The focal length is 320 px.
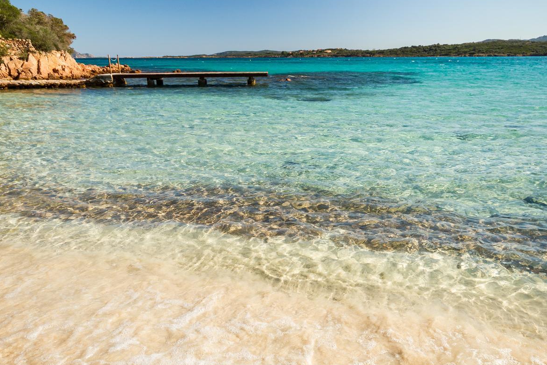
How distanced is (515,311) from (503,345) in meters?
0.66

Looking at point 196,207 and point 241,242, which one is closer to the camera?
point 241,242

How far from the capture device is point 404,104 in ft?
61.9

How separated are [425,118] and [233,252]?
510 inches

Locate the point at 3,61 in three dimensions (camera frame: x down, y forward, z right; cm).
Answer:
(-1078, 2853, -2405)

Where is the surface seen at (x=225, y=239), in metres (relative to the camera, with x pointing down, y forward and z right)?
(0.86, 4.82, -0.72)

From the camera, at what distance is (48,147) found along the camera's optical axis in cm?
987

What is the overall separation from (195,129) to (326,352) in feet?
37.0

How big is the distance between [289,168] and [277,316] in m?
5.13

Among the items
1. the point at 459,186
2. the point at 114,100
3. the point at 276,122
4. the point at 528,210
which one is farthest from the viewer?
the point at 114,100

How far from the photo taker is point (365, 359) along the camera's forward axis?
2.72 meters

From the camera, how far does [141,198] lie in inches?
248

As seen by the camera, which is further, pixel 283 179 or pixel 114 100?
pixel 114 100

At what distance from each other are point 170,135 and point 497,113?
48.7 feet

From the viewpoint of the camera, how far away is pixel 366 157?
29.3ft

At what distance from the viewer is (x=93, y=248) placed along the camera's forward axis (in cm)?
453

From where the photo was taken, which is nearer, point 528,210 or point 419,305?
point 419,305

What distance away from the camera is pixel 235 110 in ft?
58.4

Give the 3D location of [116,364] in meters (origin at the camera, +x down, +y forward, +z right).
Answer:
(1.48, 2.60, -1.28)

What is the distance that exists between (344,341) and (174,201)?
425cm

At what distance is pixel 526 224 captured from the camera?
5222 millimetres

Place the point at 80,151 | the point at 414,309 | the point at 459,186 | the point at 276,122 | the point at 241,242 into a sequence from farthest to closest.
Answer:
the point at 276,122 → the point at 80,151 → the point at 459,186 → the point at 241,242 → the point at 414,309

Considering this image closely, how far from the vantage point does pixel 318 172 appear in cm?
775
